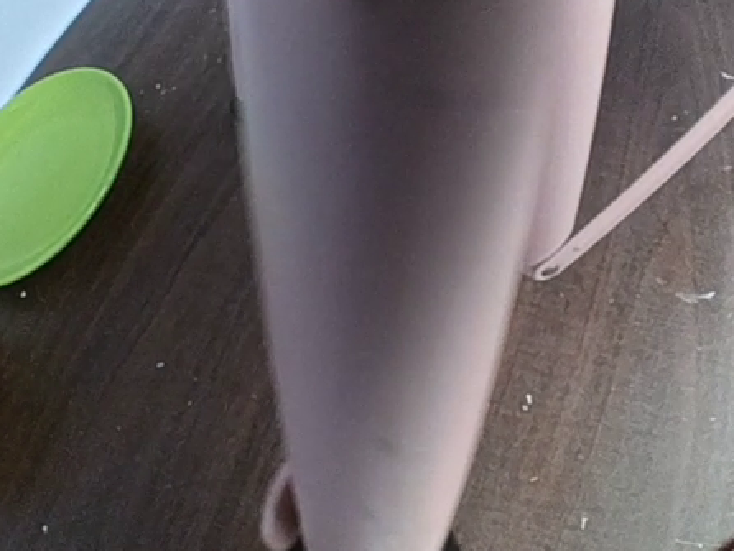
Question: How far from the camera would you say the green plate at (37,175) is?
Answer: The green plate at (37,175) appears at a camera distance of 0.287 meters.

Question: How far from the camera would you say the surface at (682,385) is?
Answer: The surface at (682,385) appears at a camera distance of 0.179 meters.

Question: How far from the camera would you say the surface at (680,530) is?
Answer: The surface at (680,530) appears at a camera distance of 0.158 meters.

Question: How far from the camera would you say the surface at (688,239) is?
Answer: The surface at (688,239) appears at a camera distance of 0.202 meters.

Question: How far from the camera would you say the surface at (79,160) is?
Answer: The surface at (79,160) appears at a camera distance of 0.282 meters.

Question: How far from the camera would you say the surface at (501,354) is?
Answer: The surface at (501,354) appears at a camera distance of 0.199 meters.

